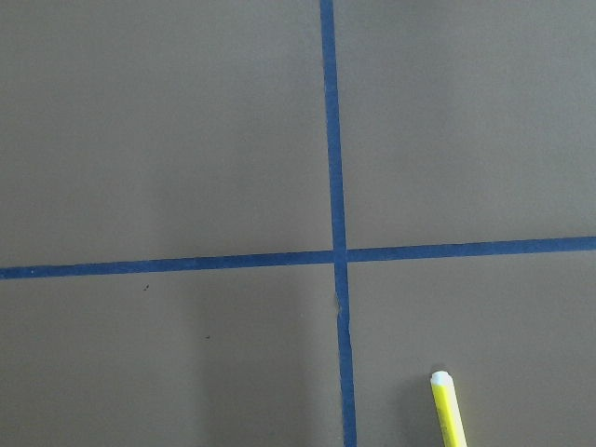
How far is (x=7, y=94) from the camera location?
366mm

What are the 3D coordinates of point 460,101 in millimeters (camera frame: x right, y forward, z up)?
(122, 325, 91)

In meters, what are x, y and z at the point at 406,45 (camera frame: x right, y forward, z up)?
(0.082, 0.329, 0.135)

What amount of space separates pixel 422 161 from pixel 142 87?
0.762 ft

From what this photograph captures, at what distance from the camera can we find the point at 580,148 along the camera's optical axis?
316mm

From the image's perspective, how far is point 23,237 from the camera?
36.4cm

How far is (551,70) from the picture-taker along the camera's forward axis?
318 millimetres

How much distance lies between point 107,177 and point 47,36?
131 millimetres

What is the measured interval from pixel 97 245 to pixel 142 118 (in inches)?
4.39

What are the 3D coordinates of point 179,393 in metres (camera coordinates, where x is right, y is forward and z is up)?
(-0.097, 0.350, -0.139)

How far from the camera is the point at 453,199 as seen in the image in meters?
0.33

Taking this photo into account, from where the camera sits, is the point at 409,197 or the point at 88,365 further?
the point at 88,365

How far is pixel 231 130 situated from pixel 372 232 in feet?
0.45

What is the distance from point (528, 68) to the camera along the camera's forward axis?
0.32 meters

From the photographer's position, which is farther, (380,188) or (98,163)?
(98,163)

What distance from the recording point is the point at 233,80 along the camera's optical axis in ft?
1.13

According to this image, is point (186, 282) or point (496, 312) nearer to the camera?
point (496, 312)

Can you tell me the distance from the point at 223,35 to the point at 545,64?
0.25m

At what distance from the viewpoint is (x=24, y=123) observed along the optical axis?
1.195 ft

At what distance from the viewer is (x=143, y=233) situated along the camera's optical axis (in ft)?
1.16

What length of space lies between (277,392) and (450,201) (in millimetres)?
201
